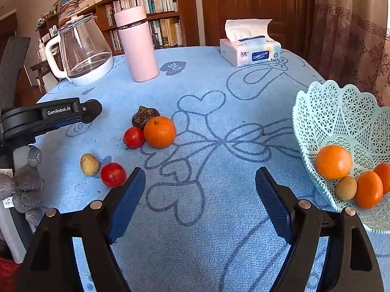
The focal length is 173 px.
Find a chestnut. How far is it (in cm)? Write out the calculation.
Location: (144, 116)
Opposite edges: (132, 125), (153, 108)
Size in pixels = √((153 − 132)² + (125 − 108)²) = 27 px
True size ≈ 3.7 cm
Distance = focal length × true size / size in pixels = 173 × 3.7 / 27 = 23.7 cm
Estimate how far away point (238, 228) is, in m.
0.129
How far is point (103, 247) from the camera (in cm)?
4.6
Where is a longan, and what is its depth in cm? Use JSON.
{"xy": [89, 164], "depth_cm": 17.3}
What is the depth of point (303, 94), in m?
0.177
